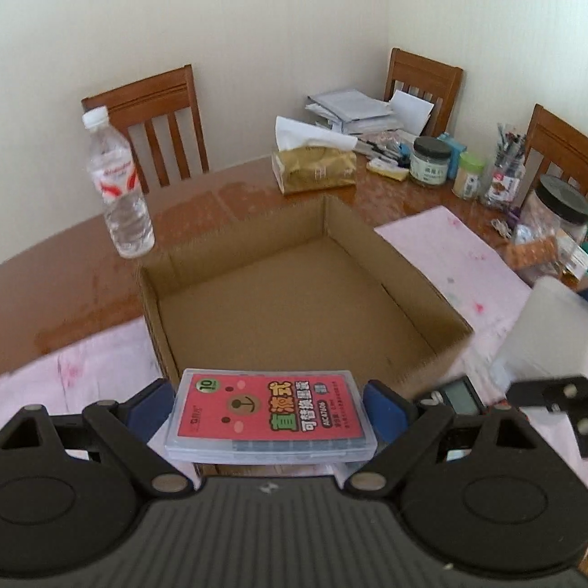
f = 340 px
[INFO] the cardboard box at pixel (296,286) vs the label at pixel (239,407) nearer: label
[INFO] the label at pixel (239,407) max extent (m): 0.074
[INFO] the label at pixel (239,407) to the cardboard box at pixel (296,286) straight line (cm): 26.1
